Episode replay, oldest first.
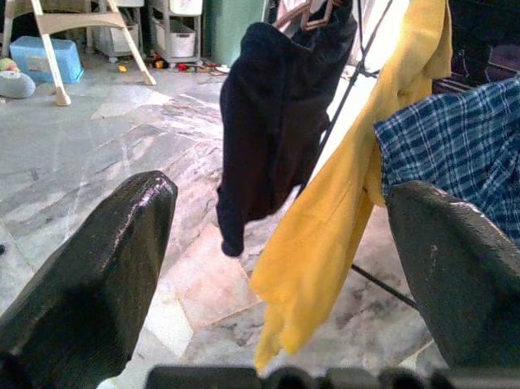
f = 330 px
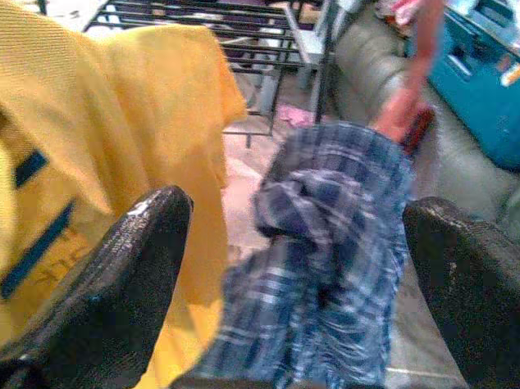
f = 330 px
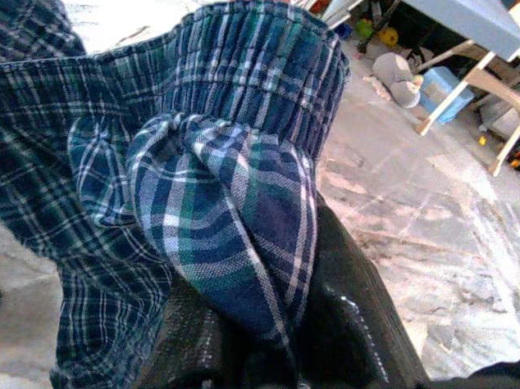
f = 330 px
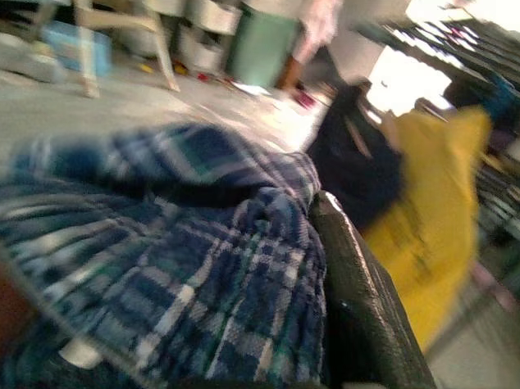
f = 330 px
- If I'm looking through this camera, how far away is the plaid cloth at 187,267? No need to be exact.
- Depth: 6 cm.
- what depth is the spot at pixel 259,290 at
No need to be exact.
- 6 cm from the camera.
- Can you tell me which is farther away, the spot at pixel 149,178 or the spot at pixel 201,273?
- I think the spot at pixel 149,178.
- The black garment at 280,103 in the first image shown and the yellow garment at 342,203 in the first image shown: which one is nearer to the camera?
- The yellow garment sits closer.
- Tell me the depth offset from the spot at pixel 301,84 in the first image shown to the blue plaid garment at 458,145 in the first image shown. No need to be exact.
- Looks like -8 cm.
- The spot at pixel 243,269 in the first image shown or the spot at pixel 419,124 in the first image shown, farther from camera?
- I think the spot at pixel 243,269 in the first image shown.
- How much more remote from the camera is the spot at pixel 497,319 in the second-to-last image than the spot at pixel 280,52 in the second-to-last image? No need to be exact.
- The spot at pixel 497,319 in the second-to-last image sits 113 cm further back.
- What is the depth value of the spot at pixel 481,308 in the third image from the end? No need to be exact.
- The camera is 7 cm from the spot at pixel 481,308 in the third image from the end.
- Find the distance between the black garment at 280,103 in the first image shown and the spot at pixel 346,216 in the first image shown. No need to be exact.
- I'd say 18 cm.
